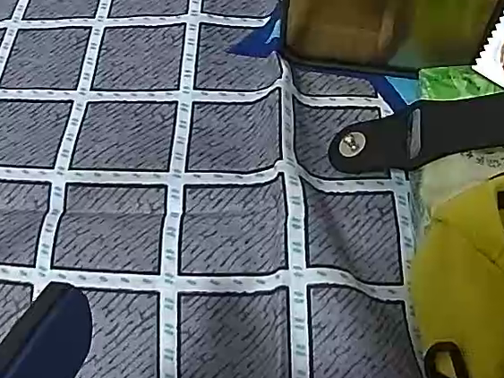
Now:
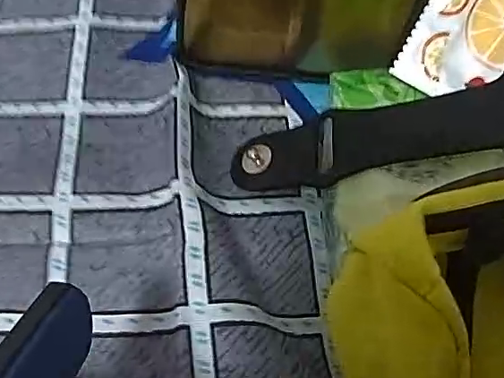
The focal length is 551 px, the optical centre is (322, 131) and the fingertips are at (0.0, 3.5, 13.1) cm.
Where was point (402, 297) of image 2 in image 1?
[475, 264]
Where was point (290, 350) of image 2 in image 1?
[375, 312]
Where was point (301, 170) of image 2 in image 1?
[391, 155]
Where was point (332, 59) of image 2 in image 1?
[421, 56]
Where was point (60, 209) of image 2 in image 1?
[174, 184]
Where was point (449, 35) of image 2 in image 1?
out of view
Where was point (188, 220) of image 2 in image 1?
[291, 195]
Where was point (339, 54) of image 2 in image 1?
[428, 51]
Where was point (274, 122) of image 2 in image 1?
[368, 112]
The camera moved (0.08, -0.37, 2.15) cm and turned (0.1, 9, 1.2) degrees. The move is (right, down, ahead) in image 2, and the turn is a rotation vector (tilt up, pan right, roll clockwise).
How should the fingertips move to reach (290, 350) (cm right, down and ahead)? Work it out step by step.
Match in image 1: (375, 312)
Lens distortion: too large to triangulate
Depth: about 14.3 cm
Right of the camera: about -0.9 cm
Down from the camera: about 6.0 cm
From the fingertips = (right, down, depth) - fingertips = (-0.9, 6.0, 14.3) - (0.0, 3.5, 13.1) = (-0.9, 2.5, 1.2) cm
Between the fingers? no
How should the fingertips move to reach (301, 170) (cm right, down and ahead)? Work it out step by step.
Match in image 1: (391, 155)
Lens distortion: small
With the camera's turn undone = (391, 155) rotated by (-0.1, -9, -1.2) degrees = (305, 155)
Shift in y = 155 - 170 = -15 px
Pixels from centre = 155 - 131 = 24 px
Depth = (focal length * move down - pixels from centre * move ahead) / shift = (551 * (-0.37) - 24 * 2.15) / (-15) = (-203.87 - 51.6) / (-15) = -255.47 / (-15) = 17.0 cm
Right of the camera = (x - centre x) * depth / focal length = (301 - 322) * 17.0 / 551 = -0.6 cm
Down from the camera = (y - centre y) * depth / focal length = (170 - 131) * 17.0 / 551 = 1.2 cm
From the fingertips = (right, down, depth) - fingertips = (-0.6, 1.2, 17.0) - (0.0, 3.5, 13.1) = (-0.6, -2.3, 3.9) cm
Between the fingers? no
